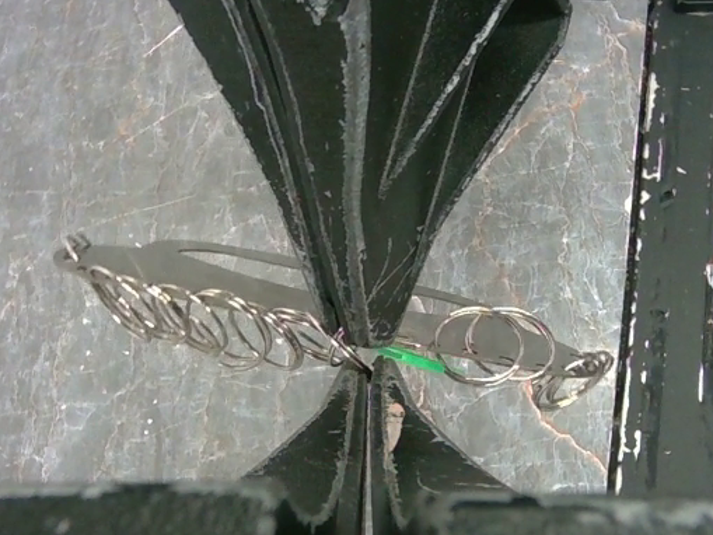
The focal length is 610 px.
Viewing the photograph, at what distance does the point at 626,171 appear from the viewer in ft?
1.27

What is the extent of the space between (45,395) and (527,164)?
14.82 inches

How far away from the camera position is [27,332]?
18.26 inches

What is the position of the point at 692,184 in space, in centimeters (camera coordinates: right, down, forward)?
(21.0, -5.2, 37.0)

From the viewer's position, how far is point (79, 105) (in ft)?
1.79

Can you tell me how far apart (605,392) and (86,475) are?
1.108 ft

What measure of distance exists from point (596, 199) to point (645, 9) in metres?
0.16

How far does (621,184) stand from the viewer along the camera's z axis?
1.259 ft

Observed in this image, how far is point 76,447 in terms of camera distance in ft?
1.36

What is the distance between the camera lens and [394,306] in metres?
0.13

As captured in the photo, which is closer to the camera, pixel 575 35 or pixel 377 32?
pixel 377 32

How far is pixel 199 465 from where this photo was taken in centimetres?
38.5

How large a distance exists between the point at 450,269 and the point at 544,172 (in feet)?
0.30

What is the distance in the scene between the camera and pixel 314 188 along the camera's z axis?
10.4 cm

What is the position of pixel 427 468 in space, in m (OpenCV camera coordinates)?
(0.010, 0.028, 0.082)

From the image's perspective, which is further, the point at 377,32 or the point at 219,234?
the point at 219,234

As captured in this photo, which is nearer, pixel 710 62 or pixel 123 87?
pixel 710 62
